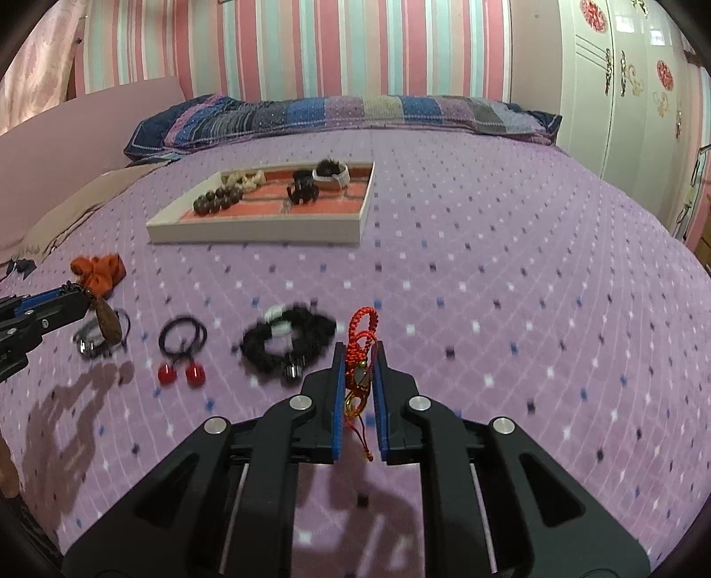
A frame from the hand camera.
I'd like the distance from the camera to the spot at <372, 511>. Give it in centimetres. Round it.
About 11 centimetres

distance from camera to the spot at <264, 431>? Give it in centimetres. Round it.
About 6 centimetres

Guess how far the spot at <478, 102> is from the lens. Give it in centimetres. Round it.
About 110 centimetres

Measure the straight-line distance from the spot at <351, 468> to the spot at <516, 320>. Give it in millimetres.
About 175 millimetres

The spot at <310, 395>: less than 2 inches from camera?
No

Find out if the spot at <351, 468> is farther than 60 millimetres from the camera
Yes

